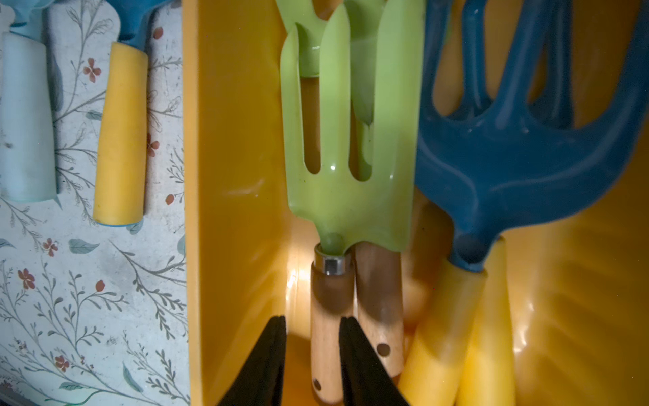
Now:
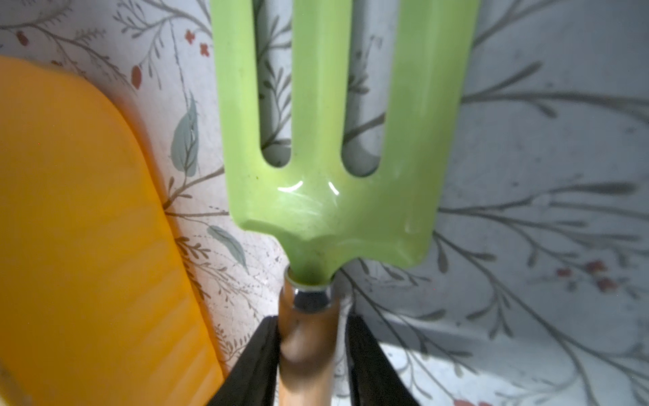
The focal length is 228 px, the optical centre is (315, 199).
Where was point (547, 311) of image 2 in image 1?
out of view
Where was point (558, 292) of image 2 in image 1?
out of view
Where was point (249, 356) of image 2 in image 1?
on the gripper
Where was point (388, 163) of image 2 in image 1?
moved
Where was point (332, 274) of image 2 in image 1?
moved
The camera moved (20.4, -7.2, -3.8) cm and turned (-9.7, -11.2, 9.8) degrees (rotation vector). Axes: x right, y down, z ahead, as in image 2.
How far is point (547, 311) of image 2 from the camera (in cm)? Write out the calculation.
Match in image 1: out of view, so can't triangulate
Depth by eye ≈ 6.8 cm
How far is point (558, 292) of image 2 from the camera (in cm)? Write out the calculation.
Match in image 1: out of view, so can't triangulate
Depth by eye ≈ 6.6 cm
